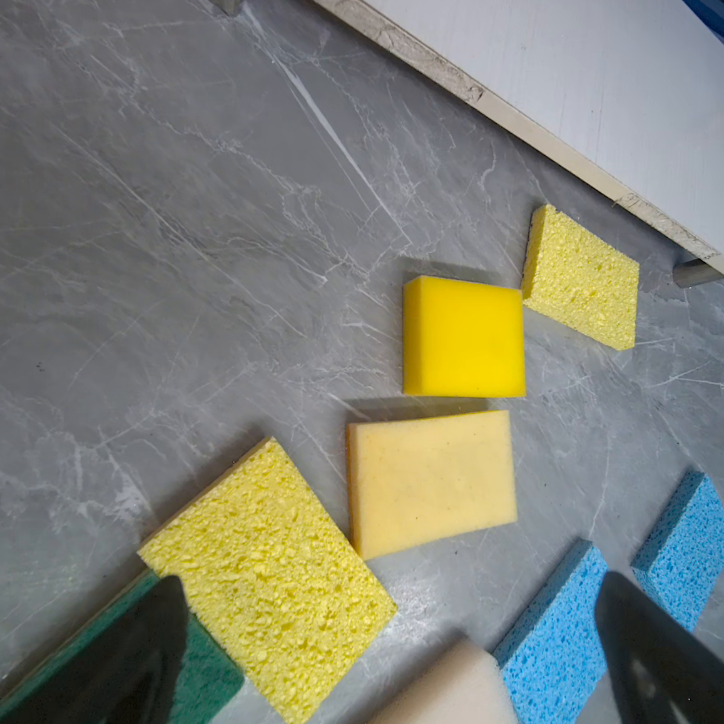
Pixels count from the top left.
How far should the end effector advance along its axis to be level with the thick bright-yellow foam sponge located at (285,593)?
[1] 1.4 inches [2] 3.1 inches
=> 2
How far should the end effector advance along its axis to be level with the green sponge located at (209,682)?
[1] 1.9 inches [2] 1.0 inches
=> 1
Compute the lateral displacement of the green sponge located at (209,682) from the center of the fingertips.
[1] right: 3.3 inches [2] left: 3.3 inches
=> 2
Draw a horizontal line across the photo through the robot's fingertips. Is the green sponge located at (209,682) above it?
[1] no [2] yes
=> 1
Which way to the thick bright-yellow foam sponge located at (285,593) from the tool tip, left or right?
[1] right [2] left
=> 2
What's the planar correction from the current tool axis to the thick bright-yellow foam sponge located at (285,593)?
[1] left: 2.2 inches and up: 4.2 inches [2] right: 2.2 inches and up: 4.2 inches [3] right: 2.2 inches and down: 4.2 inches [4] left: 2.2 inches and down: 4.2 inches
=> 4
